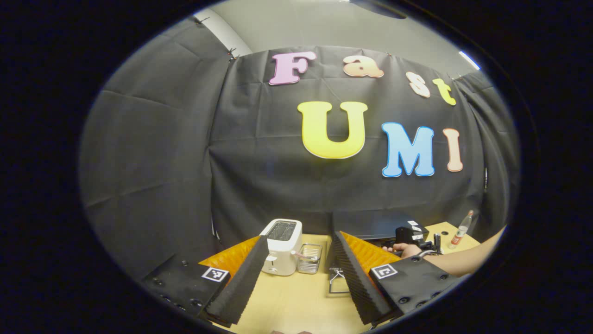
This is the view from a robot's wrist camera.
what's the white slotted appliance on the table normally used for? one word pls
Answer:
Toasting
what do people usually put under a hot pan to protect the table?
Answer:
A trivet
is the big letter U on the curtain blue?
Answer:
No, it's yellow.
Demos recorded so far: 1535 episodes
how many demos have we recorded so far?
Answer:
1535 episodes
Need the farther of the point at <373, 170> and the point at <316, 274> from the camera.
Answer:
It would be the point at <373, 170>.
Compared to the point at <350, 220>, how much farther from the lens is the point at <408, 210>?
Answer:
Roughly 0.128 m farther from the camera.
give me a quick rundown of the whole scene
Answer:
A fisheye view shows a two-fingered gripper with orange and black fingers over a light wooden table. A white appliance, a bottle and someone's arm are visible around the table. Behind it, a black curtain has colorful letters spelling "Fast UMI".
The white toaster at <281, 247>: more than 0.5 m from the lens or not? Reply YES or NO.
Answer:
NO.
